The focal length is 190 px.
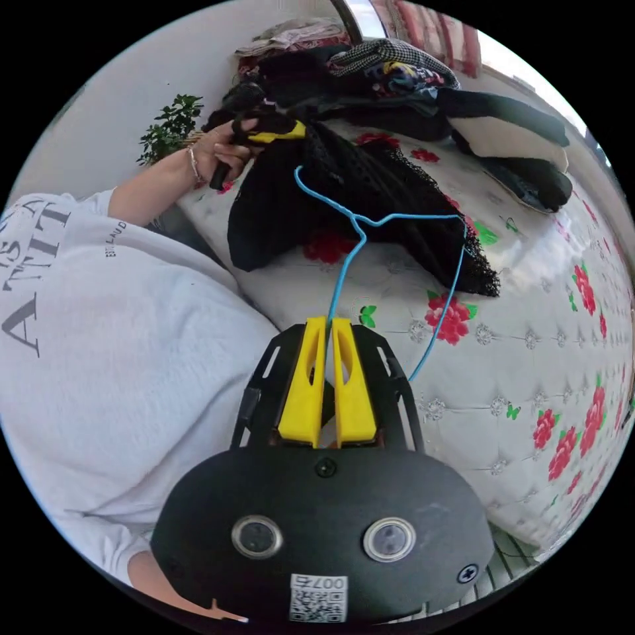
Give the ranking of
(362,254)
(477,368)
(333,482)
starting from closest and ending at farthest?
(333,482)
(477,368)
(362,254)

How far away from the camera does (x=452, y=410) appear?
9.49 inches

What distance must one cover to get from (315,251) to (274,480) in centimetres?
39.6

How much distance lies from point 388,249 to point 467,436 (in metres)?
0.375

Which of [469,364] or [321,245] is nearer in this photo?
[469,364]

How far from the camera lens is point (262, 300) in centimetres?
39.6

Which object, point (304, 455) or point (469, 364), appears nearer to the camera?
point (304, 455)

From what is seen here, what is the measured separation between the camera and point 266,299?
39.2cm

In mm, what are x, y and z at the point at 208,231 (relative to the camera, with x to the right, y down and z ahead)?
(-390, -326, 544)

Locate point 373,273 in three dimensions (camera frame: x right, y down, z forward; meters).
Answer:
(0.103, -0.095, 0.336)

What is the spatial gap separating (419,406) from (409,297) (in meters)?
0.185

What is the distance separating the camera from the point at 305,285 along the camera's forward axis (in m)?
0.367

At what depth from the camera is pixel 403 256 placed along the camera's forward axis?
0.326 metres

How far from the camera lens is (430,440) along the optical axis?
240mm

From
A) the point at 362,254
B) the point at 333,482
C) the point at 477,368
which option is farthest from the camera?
the point at 362,254

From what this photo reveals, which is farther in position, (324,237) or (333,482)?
(324,237)

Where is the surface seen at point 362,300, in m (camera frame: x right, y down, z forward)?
(0.080, -0.042, 0.329)

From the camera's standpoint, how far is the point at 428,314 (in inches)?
11.40

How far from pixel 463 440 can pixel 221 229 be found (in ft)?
2.676

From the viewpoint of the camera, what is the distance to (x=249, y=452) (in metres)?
0.047

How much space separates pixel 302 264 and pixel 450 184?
448mm

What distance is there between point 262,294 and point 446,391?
0.403 meters

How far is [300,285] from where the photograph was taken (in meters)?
0.371
